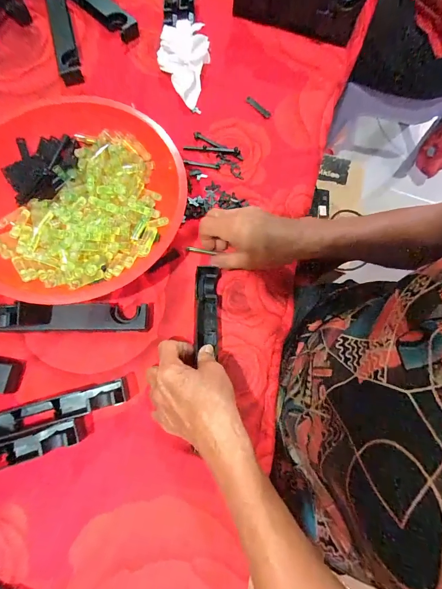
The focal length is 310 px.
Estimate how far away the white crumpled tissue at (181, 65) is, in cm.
44.3
